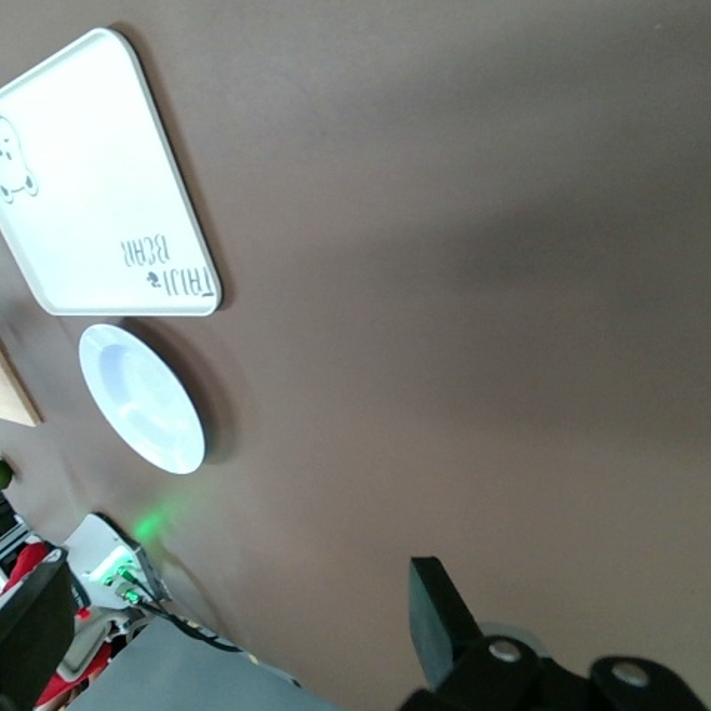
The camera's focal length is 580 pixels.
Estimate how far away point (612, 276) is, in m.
0.328
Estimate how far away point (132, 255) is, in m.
0.616
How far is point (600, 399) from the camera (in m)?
0.370
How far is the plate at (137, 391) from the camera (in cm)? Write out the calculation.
True size ≈ 21.5 cm
Opposite edges: (88, 331), (197, 467)
Size in the image = sqrt((197 - 88)^2 + (467 - 331)^2) = 174 px
Depth = focal length * true size / size in the image = 580 * 21.5 / 174 = 71.7 cm
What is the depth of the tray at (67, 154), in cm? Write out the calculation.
True size ≈ 26.8 cm
Opposite edges: (35, 69), (126, 315)
Size in the image = sqrt((126 - 35)^2 + (315 - 69)^2) = 262 px
Depth = focal length * true size / size in the image = 580 * 26.8 / 262 = 59.3 cm
